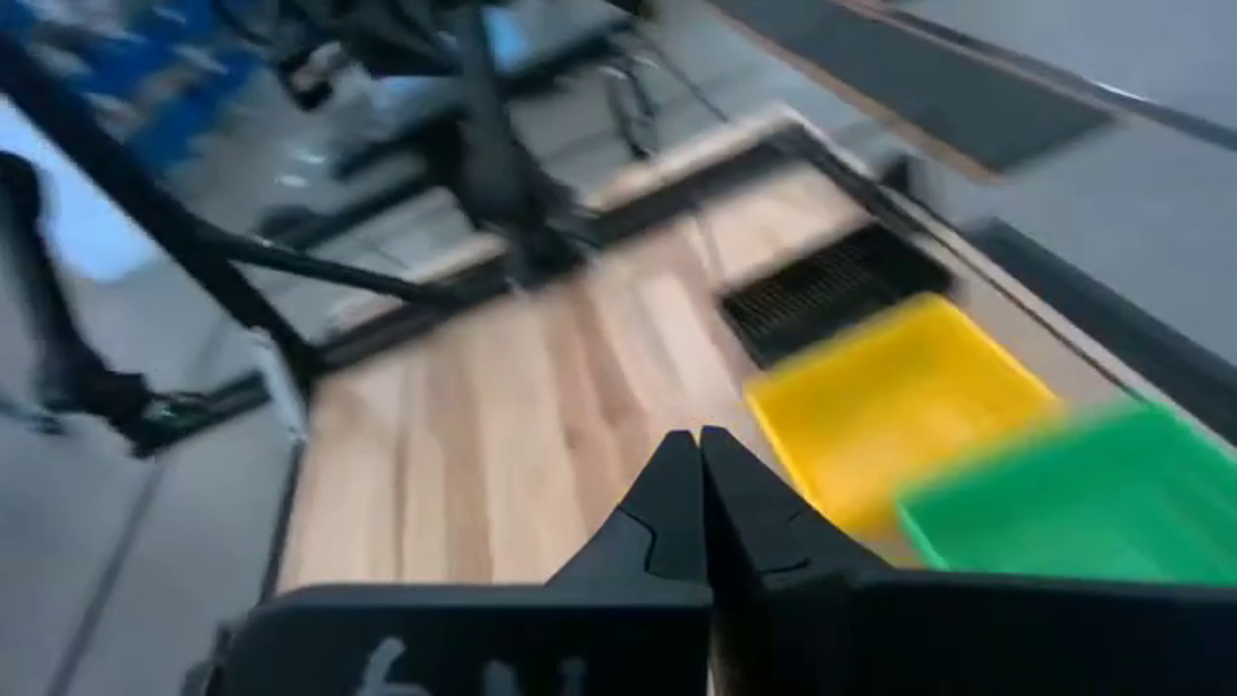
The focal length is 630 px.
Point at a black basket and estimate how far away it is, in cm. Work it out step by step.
Pixel: (861, 273)
Edges: (735, 331), (922, 252)
Span in pixels = √((922 − 735)² + (331 − 252)²) = 203 px
Actual span ≈ 15.9 cm
Distance = focal length × actual span ÷ span in pixels = 630 × 15.9 ÷ 203 = 49.3 cm
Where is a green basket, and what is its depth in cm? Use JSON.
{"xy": [1102, 503], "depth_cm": 35.0}
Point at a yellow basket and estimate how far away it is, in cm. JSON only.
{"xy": [903, 395], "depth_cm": 46.8}
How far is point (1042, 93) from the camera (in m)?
2.176
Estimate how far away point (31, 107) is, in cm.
58.6
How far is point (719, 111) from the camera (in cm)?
293.1
